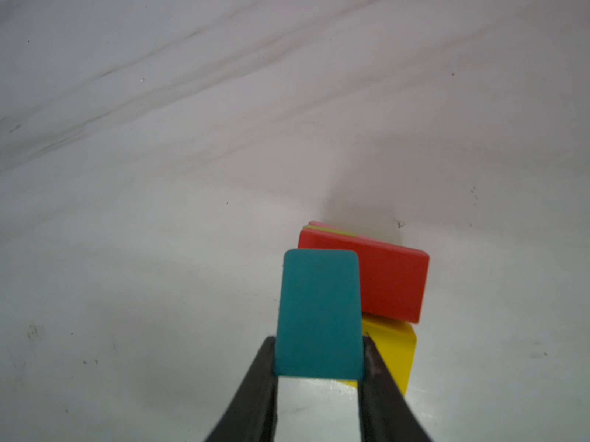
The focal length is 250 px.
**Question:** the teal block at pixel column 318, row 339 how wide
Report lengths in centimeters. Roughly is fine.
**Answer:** 3

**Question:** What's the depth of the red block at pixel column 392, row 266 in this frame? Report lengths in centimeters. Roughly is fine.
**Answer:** 11

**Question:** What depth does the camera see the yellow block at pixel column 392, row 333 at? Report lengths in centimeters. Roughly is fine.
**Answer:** 11

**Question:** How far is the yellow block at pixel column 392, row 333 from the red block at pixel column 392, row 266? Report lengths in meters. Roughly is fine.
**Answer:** 0.03

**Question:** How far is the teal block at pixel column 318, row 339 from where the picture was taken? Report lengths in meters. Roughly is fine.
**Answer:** 0.08

